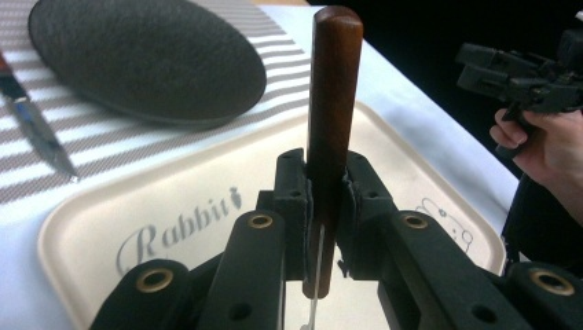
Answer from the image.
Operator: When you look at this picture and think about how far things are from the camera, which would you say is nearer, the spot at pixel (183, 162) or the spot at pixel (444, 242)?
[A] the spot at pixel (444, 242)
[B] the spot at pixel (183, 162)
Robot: A
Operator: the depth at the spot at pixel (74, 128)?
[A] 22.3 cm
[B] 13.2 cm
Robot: A
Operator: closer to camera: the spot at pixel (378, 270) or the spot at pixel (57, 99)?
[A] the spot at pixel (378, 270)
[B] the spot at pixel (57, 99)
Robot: A
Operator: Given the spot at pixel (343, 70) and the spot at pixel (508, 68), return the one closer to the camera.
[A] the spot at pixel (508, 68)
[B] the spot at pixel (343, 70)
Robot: B
